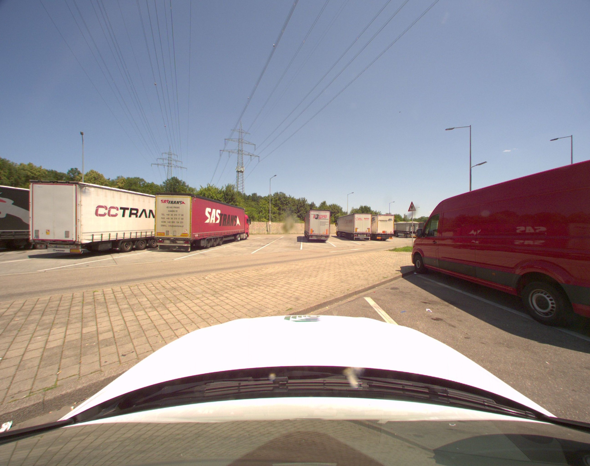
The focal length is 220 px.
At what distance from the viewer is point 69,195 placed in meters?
11.4

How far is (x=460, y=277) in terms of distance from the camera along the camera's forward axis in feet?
18.8

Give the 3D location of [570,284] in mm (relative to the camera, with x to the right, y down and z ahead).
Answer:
(3921, 756, 3191)

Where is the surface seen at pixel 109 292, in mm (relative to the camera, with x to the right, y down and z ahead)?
(-4297, 1363, 5000)

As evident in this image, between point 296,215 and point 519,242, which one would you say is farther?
point 296,215

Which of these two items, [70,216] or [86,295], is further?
[70,216]

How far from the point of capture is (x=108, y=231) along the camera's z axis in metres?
13.1

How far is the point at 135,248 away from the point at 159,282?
41.0 feet

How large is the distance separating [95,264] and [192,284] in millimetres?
8198

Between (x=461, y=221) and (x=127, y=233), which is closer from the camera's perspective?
(x=461, y=221)

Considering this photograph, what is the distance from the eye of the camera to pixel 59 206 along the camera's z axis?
11.4m

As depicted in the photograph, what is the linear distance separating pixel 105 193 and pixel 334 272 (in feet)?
46.1

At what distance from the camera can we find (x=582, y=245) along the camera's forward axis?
306 centimetres

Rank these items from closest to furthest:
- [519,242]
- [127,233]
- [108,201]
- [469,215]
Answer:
[519,242], [469,215], [108,201], [127,233]

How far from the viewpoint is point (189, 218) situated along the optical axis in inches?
579

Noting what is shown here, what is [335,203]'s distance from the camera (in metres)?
75.0

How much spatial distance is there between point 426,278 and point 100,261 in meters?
15.0

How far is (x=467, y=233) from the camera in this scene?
5.45 metres

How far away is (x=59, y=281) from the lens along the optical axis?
684 cm

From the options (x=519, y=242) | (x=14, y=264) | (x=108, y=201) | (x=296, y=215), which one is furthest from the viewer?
(x=296, y=215)

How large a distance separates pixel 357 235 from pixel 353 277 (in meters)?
26.2

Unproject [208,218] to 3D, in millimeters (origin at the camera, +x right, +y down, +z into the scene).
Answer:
(-7290, -1047, 17830)

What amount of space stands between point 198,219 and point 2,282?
9.30 metres
